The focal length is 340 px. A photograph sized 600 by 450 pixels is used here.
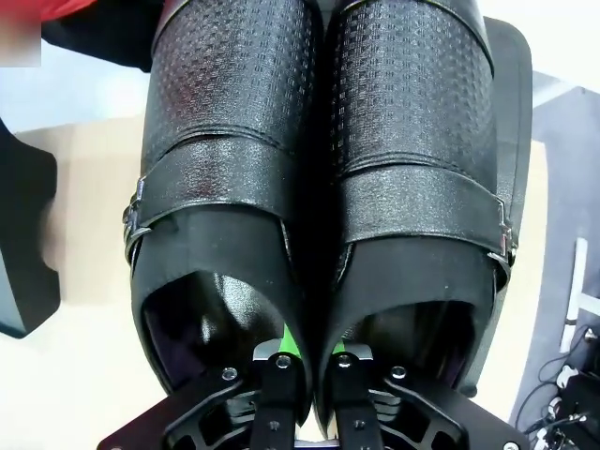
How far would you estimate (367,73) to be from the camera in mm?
114

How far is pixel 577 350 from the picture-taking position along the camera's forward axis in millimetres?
1097

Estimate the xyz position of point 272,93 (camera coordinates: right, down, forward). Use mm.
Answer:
(-10, -49, 113)

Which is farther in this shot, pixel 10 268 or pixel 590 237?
pixel 590 237

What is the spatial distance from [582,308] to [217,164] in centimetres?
162.0

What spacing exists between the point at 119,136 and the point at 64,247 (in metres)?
0.13

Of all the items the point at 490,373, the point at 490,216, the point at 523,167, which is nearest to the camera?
the point at 490,216

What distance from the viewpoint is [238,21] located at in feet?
0.36

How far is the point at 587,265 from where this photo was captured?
3.555ft

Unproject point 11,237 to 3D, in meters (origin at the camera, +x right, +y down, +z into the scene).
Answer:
(-0.261, 0.006, 0.227)

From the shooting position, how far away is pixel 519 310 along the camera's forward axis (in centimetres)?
27.2

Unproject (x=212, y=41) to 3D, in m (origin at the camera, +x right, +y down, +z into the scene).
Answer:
(-0.033, -0.071, 0.111)

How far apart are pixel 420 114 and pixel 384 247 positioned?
0.05 m

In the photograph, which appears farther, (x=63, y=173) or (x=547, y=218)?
(x=547, y=218)

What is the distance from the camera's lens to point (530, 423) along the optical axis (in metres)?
1.13

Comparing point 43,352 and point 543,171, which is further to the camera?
point 43,352

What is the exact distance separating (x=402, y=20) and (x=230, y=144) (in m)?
0.08

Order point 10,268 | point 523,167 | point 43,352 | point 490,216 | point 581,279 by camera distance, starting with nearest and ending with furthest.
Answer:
point 490,216 < point 523,167 < point 10,268 < point 43,352 < point 581,279

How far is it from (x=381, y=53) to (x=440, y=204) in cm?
6.1

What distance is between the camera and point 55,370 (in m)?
0.30

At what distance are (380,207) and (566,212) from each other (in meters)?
1.45

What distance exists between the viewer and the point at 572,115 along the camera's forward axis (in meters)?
1.07

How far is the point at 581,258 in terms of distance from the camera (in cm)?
106.8
